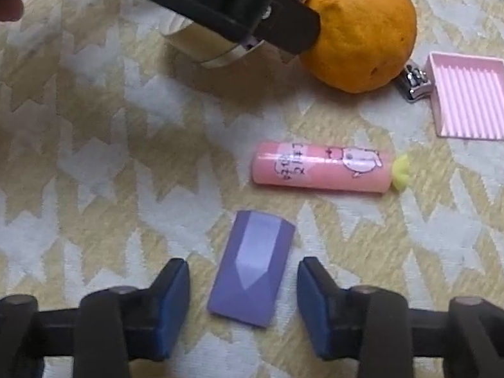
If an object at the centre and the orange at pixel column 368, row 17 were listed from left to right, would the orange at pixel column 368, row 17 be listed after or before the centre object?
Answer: after
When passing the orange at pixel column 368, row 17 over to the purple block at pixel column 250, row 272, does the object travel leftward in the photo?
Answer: yes
